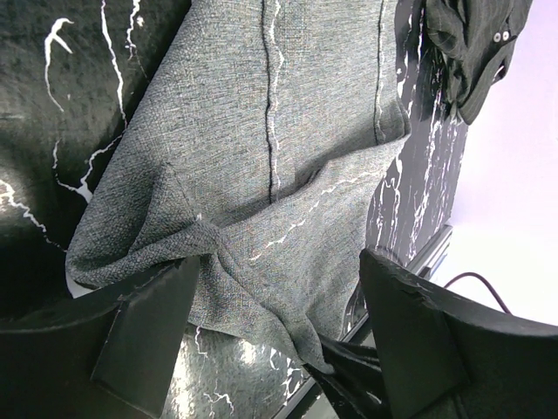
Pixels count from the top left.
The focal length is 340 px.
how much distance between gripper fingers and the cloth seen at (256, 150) I estimate 6.1 cm.
